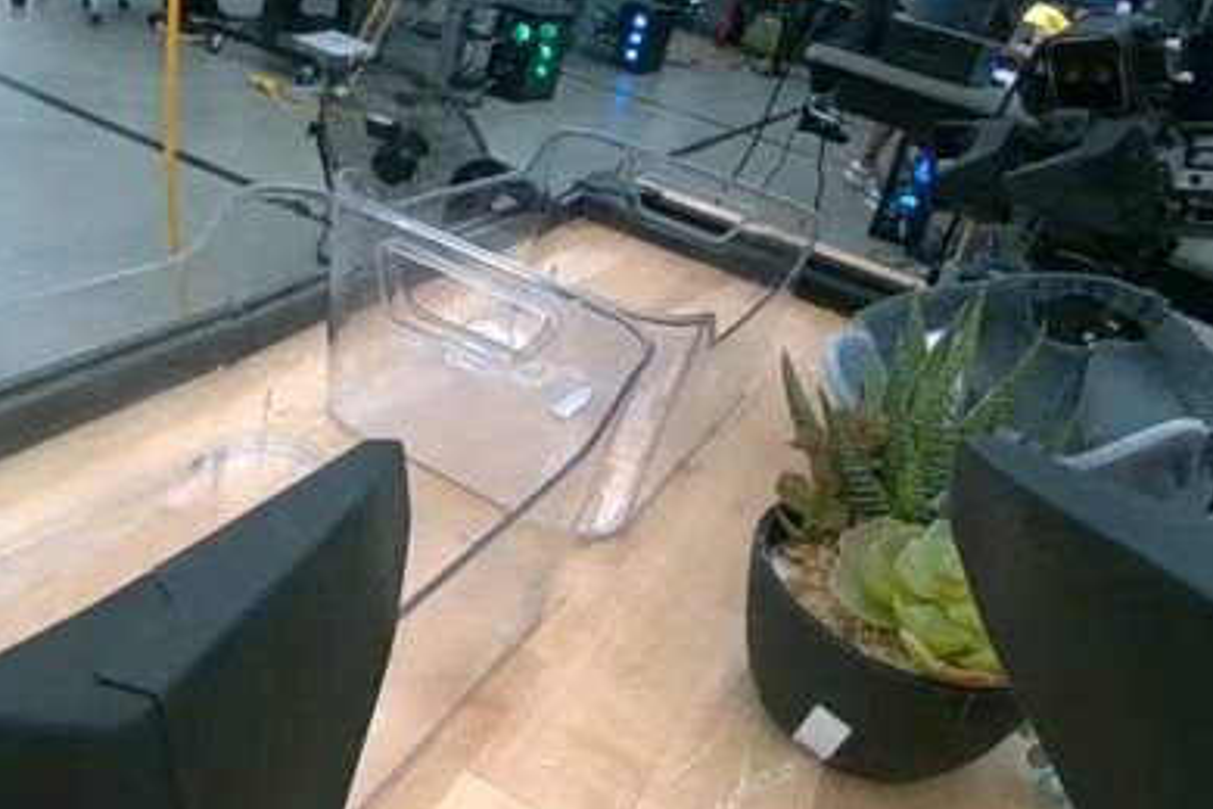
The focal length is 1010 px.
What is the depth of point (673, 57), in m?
5.576
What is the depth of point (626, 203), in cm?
85.0
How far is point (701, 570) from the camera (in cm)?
40.4
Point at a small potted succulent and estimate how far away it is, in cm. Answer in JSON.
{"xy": [881, 686], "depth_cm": 29.1}
